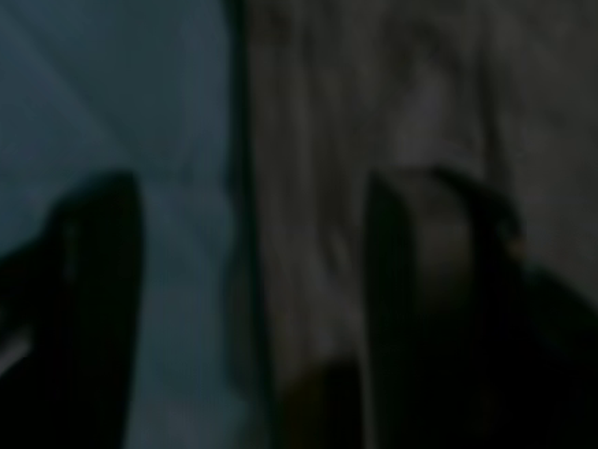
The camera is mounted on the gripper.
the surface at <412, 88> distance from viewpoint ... 8.6 inches
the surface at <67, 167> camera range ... 8.5 inches
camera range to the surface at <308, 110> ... 8.6 inches
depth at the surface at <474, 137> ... 8.4 inches
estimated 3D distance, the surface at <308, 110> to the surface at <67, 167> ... 2.8 inches
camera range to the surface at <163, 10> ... 9.0 inches
